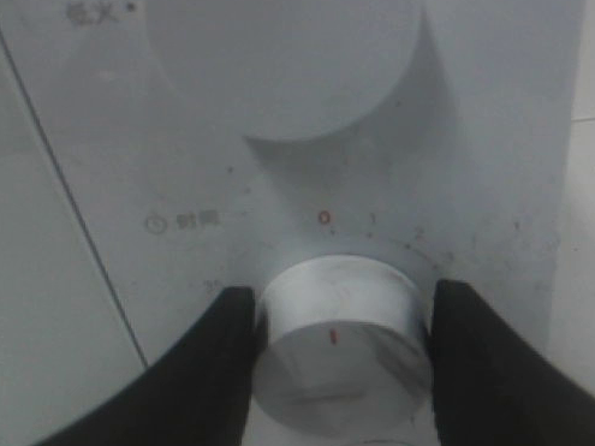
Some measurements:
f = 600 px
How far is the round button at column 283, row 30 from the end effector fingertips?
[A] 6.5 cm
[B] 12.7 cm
[A] 6.5 cm
